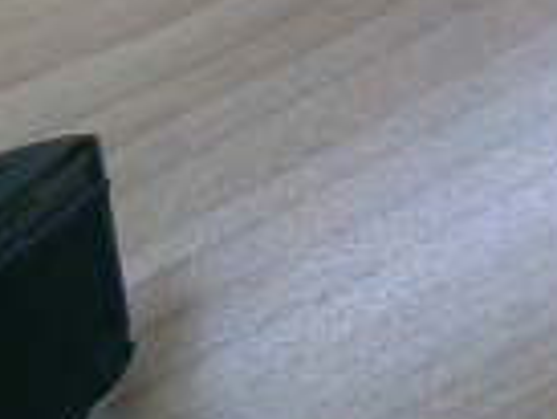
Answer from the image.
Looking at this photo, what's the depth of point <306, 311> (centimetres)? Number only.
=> 10.9
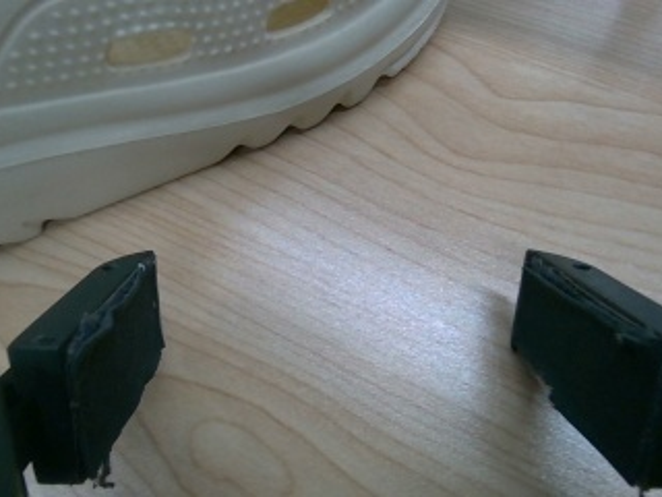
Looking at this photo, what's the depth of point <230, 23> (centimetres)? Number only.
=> 10.0
